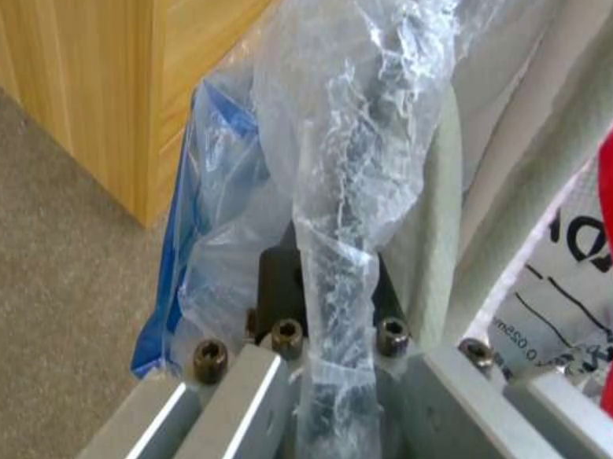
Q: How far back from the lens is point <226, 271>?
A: 6.8 in.
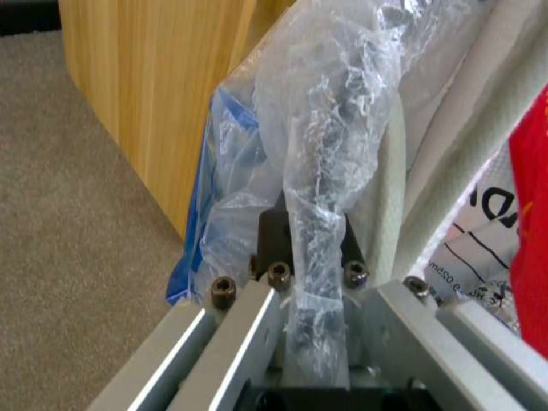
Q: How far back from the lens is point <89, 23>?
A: 18.6 in.
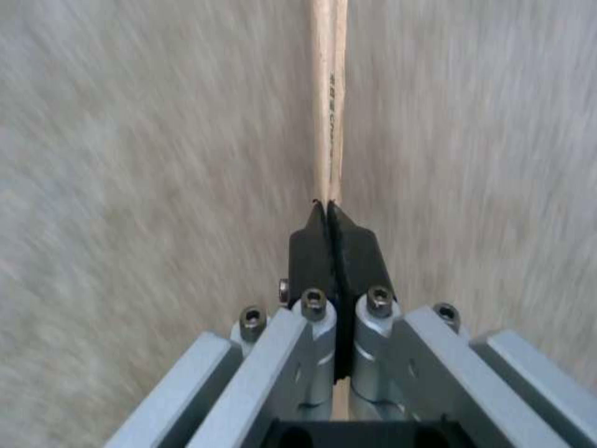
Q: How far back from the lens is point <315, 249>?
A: 4.8 in.
